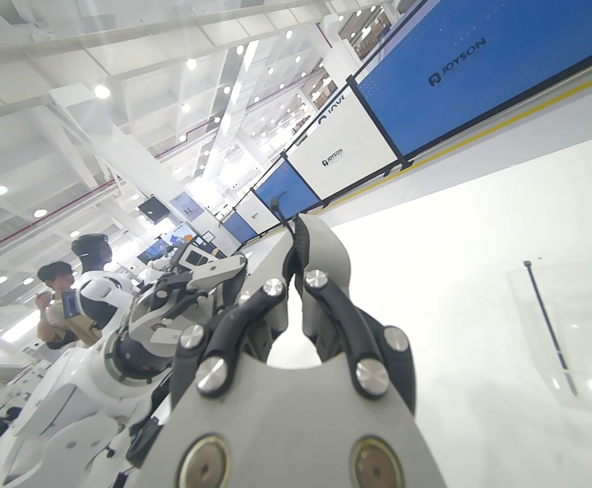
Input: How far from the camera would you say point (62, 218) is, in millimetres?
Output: 5849 millimetres
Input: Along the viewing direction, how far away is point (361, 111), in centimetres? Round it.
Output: 220 centimetres
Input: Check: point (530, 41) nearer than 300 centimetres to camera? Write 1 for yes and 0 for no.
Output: 1
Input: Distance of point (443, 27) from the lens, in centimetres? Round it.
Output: 158 centimetres
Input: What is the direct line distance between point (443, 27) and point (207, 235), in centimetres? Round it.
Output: 514 centimetres
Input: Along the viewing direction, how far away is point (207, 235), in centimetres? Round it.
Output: 514 centimetres
